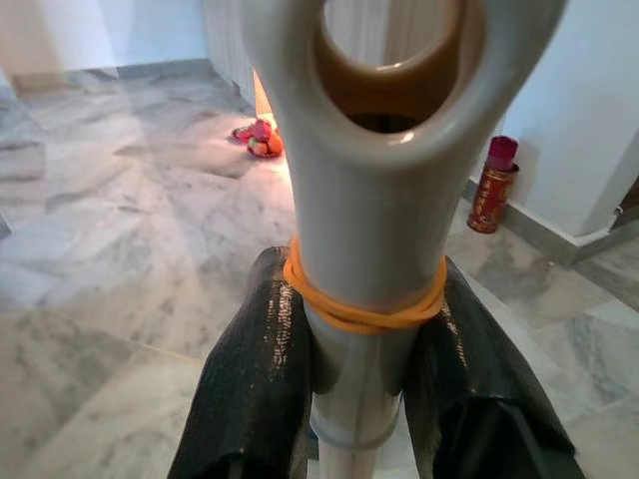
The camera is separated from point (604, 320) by 108.0 cm.
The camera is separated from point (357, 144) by 6.9 cm.
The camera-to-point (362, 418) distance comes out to 8.6 cm.
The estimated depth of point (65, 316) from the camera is 104.3 cm.
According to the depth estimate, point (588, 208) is 113.6 cm from the camera.
